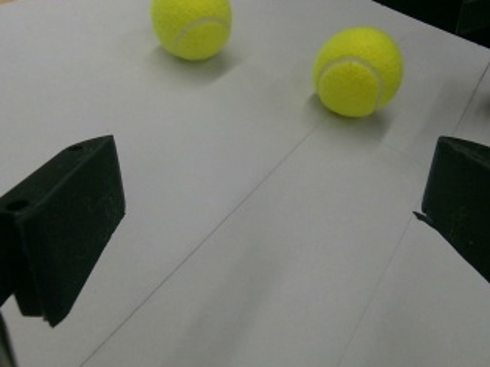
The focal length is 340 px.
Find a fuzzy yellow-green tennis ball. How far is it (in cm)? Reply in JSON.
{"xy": [358, 66], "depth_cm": 23.3}
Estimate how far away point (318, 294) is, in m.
0.181
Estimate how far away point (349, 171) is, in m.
0.242
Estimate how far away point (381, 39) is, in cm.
23.7
